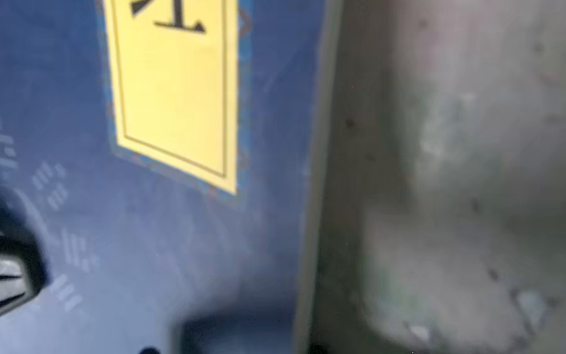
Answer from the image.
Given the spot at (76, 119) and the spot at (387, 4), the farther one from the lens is the spot at (76, 119).
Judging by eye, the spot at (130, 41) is 6.9 cm from the camera.
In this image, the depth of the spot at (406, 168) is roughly 6.9 cm.
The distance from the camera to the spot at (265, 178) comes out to 6.9 cm.
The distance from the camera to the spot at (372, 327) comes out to 8.6 cm.
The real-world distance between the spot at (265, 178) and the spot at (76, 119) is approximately 4.3 cm.
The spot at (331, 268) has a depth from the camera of 8.8 cm.
